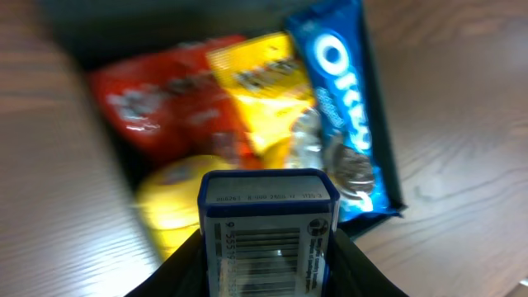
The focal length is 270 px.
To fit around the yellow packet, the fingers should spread 6 cm.
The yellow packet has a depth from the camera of 20 cm.
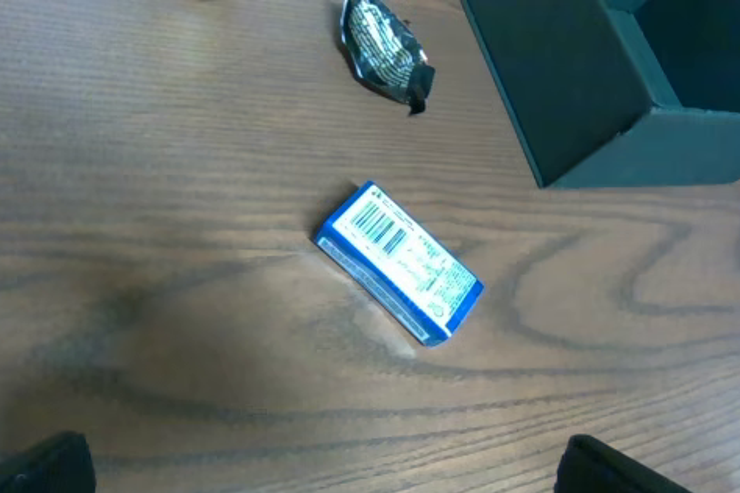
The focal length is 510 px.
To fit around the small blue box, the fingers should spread 4 cm.
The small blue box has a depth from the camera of 23 cm.
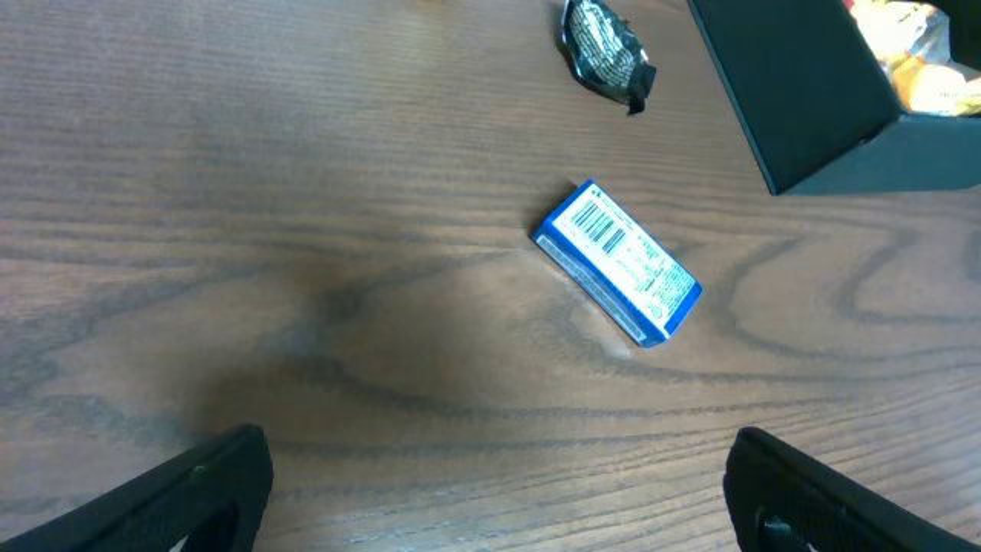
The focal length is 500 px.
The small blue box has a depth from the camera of 22 cm.
